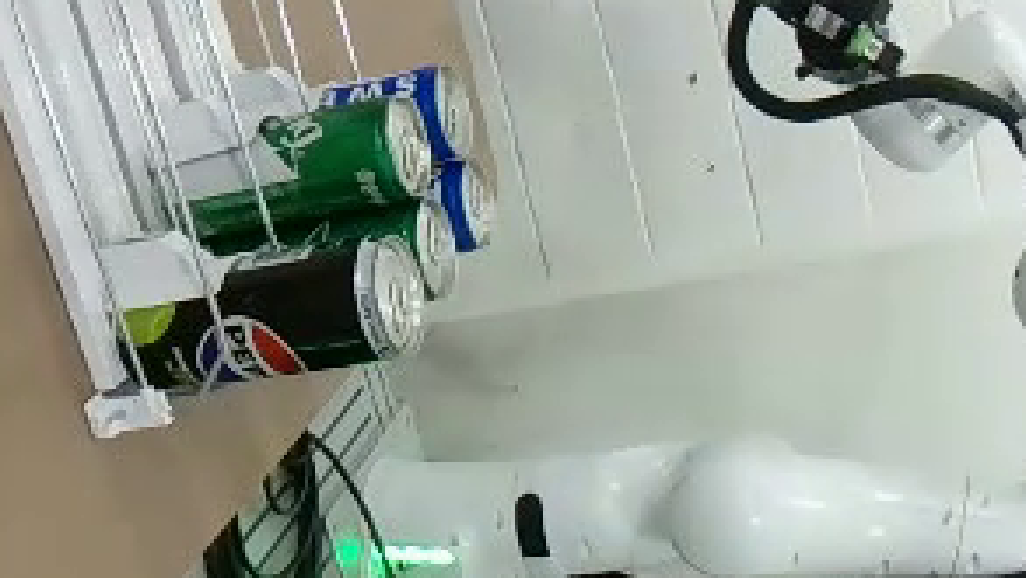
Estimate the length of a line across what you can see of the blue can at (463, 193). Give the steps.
Physical size ≈ 4.7 cm
Edges: (450, 162), (485, 243)
Size in pixels = √((485 - 450)² + (243 - 162)²) = 88 px
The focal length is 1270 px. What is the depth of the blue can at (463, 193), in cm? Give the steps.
Distance = focal length · physical size / size in pixels = 1270 · 4.7 / 88 = 67.8 cm
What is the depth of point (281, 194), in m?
0.597
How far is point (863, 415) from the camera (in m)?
2.025
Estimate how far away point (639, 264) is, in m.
2.094
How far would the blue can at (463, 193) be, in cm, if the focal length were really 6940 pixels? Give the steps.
Distance = focal length · physical size / size in pixels = 6940 · 4.7 / 88 = 370.7 cm
